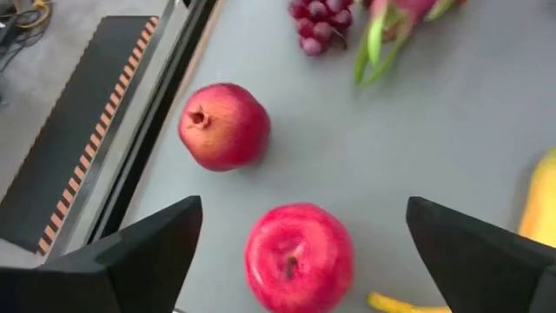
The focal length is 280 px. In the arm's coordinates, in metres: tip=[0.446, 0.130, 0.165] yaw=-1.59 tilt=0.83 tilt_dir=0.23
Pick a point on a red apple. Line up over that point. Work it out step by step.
Red apple: at (298, 256)
Where the gripper would land: (328, 239)
Offset right in the image: about -0.018 m
Offset up in the image: about -0.009 m
Image right, in the arm's axes = (cos(yaw), sin(yaw)) = (cos(-1.59), sin(-1.59)) = (-0.019, -1.000)
Image up, in the arm's axes = (-sin(yaw), cos(yaw)) = (1.000, -0.019)
Move = offset right * image right + offset up * image up = -0.018 * (-0.019, -1.000) + (-0.009) * (1.000, -0.019) = (-0.009, 0.018) m
Target = tip + move = (0.446, 0.130) + (-0.009, 0.018) = (0.437, 0.148) m
Distance to move = sqrt((-0.009)^2 + 0.018^2) = 0.02012 m
Lined up before the move (within 0.02 m)? 0.02012 >= 0.02, so no
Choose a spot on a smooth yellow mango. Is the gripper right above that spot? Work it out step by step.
Smooth yellow mango: at (537, 227)
Where the gripper would land: (328, 239)
Offset right in the image: about 0.134 m
Offset up in the image: about 0.010 m
Image right, in the arm's axes = (cos(yaw), sin(yaw)) = (cos(-1.59), sin(-1.59)) = (-0.019, -1.000)
Image up, in the arm's axes = (-sin(yaw), cos(yaw)) = (1.000, -0.019)
Move = offset right * image right + offset up * image up = 0.134 * (-0.019, -1.000) + 0.010 * (1.000, -0.019) = (0.007, -0.134) m
Target = tip + move = (0.446, 0.130) + (0.007, -0.134) = (0.453, -0.004) m
Distance to move = sqrt(0.007^2 + (-0.134)^2) = 0.134 m
Lined up (within 0.02 m)? 0.134 >= 0.02, so no
